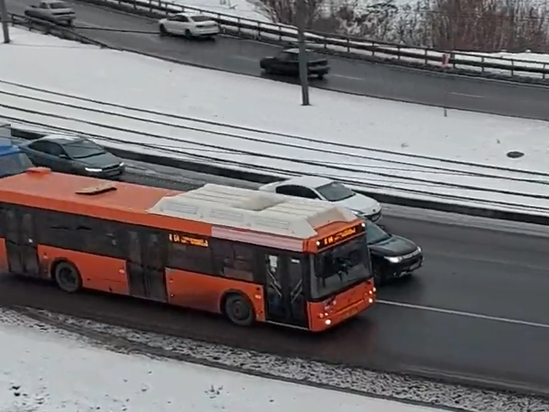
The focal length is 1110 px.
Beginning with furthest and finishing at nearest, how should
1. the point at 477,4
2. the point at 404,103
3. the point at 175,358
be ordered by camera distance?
the point at 477,4, the point at 404,103, the point at 175,358

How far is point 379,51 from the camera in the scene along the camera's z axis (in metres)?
44.7

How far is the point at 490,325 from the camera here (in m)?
18.2

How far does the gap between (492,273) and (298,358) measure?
213 inches

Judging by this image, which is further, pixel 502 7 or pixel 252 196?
pixel 502 7

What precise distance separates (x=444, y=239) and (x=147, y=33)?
29.2 m

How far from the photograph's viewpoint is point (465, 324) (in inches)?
720

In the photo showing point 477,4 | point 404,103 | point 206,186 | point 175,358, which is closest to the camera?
point 175,358

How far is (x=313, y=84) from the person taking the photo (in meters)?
41.4

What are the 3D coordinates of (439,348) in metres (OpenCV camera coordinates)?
(2.59, 2.24, 17.32)

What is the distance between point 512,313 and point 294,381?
445 cm

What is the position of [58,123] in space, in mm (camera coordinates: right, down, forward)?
(-6883, -2621, 35301)

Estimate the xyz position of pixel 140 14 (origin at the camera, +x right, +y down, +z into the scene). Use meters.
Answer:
(-6.51, -9.34, 53.85)

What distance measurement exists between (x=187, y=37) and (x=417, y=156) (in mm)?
19236

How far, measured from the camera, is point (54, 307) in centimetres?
1979

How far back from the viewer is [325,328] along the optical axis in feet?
58.6

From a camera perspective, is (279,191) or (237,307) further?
(279,191)

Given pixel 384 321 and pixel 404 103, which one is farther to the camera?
pixel 404 103

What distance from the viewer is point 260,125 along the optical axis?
36.3 m

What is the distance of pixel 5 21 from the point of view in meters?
45.6

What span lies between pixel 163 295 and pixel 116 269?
3.62ft

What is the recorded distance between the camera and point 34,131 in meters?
33.6

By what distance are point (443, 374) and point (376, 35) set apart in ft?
186
